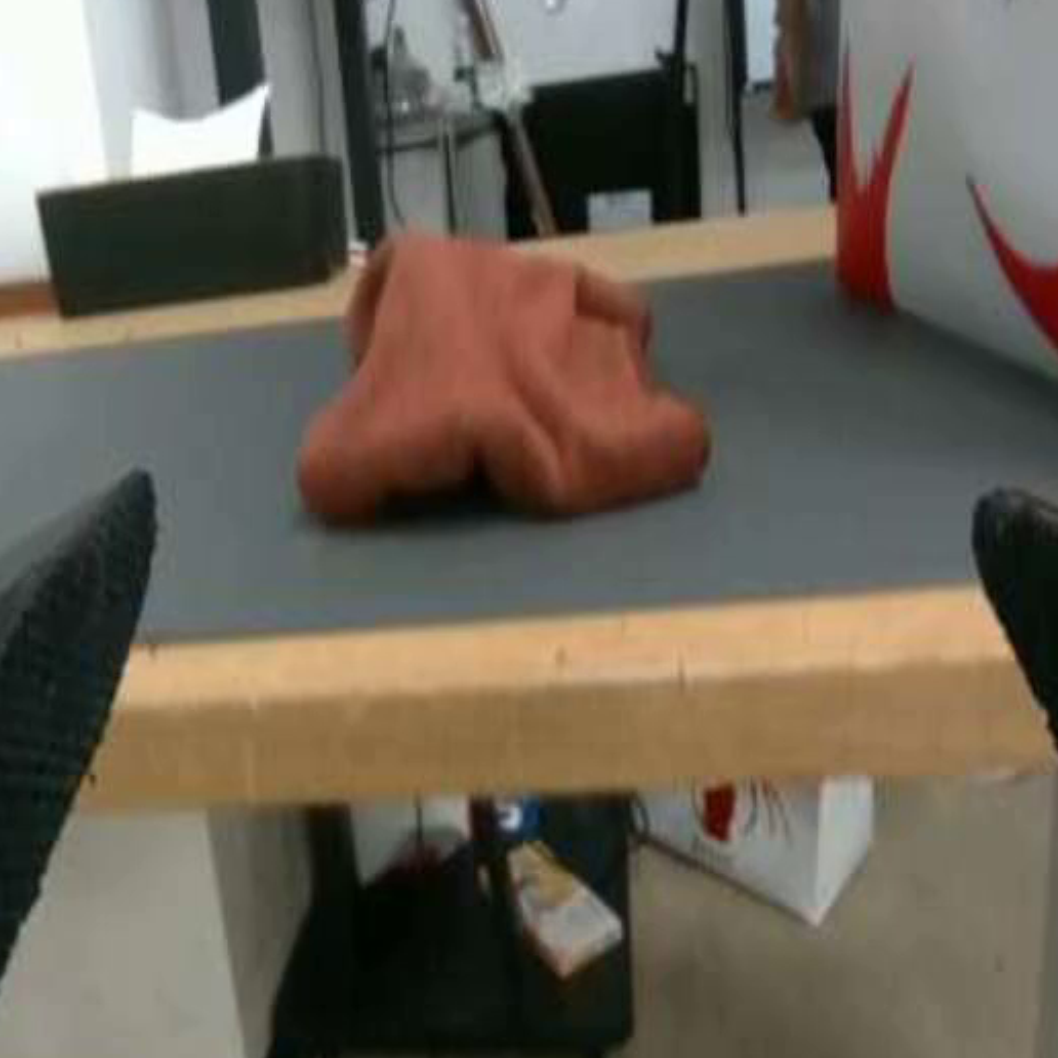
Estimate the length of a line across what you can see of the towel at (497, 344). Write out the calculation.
Physical size ≈ 8.6 cm
Edges: (492, 242), (505, 500)
Size in pixels = √((505 − 492)² + (500 − 242)²) = 258 px
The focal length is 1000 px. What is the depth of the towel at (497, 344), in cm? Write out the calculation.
Depth = focal length × physical size ÷ size in pixels = 1000 × 8.6 ÷ 258 = 33.3 cm
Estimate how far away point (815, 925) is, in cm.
134.2
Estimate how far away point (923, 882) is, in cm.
138.0
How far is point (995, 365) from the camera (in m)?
0.38
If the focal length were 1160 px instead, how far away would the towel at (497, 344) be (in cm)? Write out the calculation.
Depth = focal length × physical size ÷ size in pixels = 1160 × 8.6 ÷ 258 = 38.7 cm
